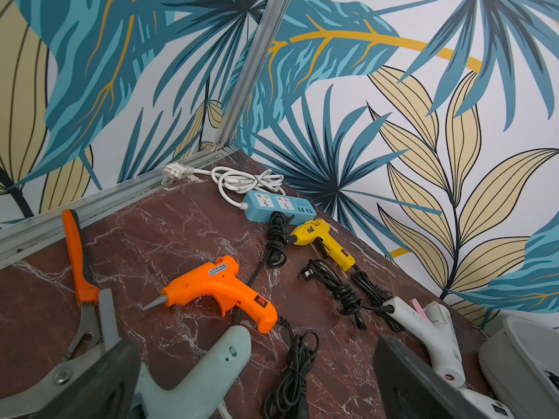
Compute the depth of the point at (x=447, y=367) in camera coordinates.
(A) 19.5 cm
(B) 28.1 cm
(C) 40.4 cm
(C) 40.4 cm
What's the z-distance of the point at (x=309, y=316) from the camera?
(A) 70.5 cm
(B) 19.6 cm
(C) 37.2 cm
(C) 37.2 cm
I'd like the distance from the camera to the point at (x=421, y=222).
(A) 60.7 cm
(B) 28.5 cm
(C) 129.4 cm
(A) 60.7 cm
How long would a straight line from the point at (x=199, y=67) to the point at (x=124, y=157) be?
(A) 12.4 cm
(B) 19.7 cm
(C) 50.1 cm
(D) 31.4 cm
(B) 19.7 cm
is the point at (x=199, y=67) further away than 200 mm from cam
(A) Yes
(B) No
(A) Yes
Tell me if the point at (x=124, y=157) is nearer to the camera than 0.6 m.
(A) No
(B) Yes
(B) Yes
